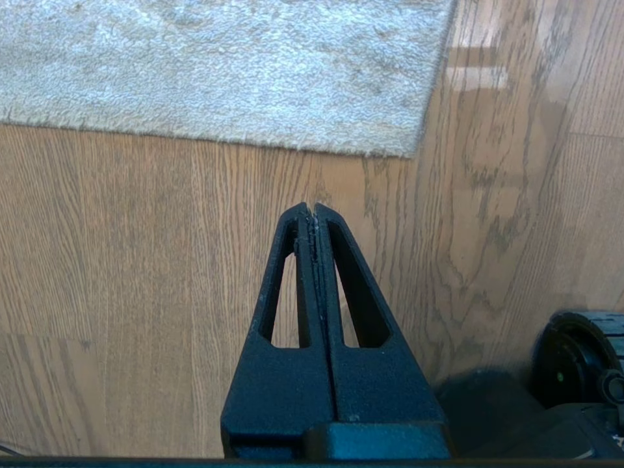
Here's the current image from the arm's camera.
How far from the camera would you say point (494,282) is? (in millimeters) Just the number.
521
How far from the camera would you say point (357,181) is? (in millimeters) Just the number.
465
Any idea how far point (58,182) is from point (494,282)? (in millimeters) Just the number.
519
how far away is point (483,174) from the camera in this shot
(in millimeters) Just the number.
467
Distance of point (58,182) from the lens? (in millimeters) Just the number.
447
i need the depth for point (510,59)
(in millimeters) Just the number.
421
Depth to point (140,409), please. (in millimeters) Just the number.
588
